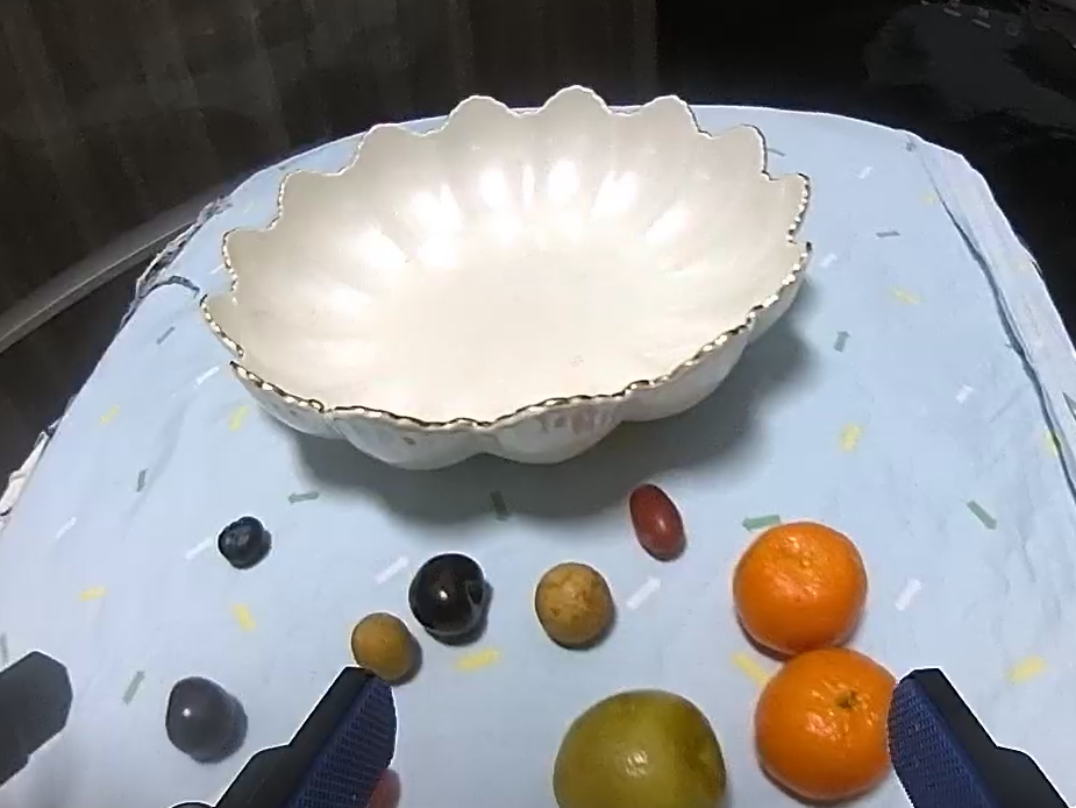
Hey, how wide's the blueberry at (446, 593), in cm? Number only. 2.8
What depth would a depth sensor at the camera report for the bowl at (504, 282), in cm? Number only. 36.5
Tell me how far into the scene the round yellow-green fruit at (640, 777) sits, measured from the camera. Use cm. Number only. 17.2
